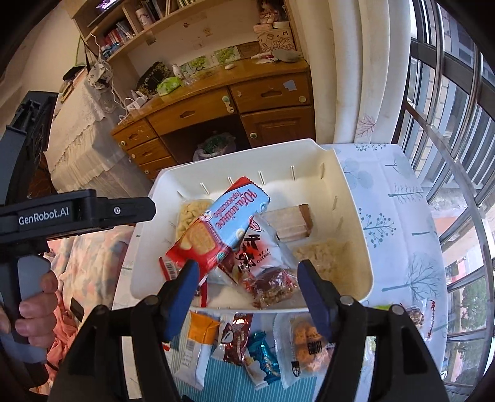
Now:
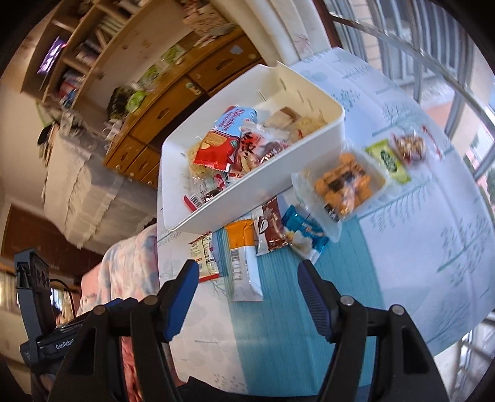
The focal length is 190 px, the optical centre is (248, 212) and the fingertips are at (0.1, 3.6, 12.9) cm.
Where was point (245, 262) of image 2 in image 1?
[198, 355]
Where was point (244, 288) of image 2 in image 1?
[188, 373]
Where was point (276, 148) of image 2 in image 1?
[276, 278]
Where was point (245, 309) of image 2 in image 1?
[183, 388]
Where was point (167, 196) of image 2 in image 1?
[142, 250]
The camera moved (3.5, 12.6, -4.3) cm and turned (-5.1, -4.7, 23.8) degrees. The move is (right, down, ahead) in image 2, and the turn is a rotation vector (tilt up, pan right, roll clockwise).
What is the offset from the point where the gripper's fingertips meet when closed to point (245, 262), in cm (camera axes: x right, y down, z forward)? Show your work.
Match in image 1: (198, 355)
Lens distortion: too large to triangulate
Depth by eye ~ 27.2 cm
Right of the camera = (x - centre x) * depth / focal length = (245 - 248) * 27.2 / 190 = -0.4 cm
Down from the camera = (y - centre y) * depth / focal length = (262 - 212) * 27.2 / 190 = 7.2 cm
From the fingertips = (right, down, depth) - fingertips = (-0.4, 7.2, 27.2) - (0.1, 3.6, 12.9) = (-0.5, 3.6, 14.3) cm
Would the fingertips close on that exact spot? no
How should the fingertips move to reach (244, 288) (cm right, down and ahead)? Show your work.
Match in image 1: (188, 373)
Lens distortion: too large to triangulate
Depth by eye ~ 26.4 cm
Right of the camera ~ -0.6 cm
Down from the camera ~ 11.2 cm
From the fingertips = (right, down, depth) - fingertips = (-0.6, 11.2, 26.4) - (0.1, 3.6, 12.9) = (-0.7, 7.6, 13.5) cm
Would the fingertips close on that exact spot? no
